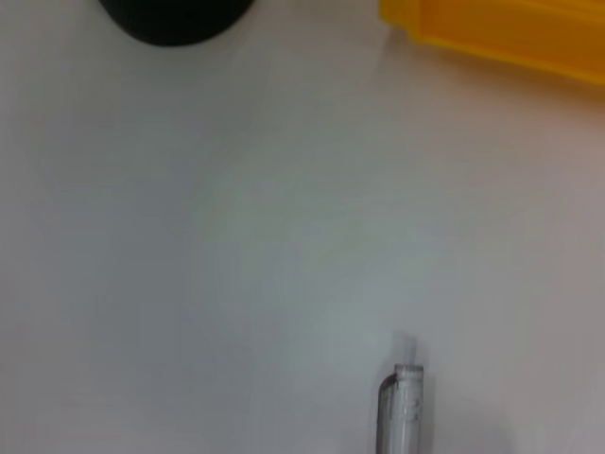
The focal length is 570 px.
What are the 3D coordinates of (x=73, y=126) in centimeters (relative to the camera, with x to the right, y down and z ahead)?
(-10.6, -4.6, 26.1)

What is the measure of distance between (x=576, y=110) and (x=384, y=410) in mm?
141

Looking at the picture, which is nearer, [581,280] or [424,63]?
[581,280]

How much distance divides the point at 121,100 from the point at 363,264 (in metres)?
0.13

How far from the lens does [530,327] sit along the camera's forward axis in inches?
8.50

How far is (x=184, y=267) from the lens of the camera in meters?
0.24

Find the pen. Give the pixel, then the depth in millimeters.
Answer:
[400, 411], 208 millimeters

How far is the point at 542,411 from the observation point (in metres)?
0.21

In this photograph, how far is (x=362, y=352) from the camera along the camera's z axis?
0.727ft

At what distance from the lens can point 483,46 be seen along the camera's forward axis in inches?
8.27

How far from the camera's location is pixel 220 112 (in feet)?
0.83

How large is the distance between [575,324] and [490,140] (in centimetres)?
7.8

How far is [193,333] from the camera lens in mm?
232

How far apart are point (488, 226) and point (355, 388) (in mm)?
82

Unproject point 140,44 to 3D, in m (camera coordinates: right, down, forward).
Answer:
(-0.078, -0.084, 0.266)

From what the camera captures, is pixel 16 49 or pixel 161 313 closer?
pixel 161 313

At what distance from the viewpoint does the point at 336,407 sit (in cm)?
21.8
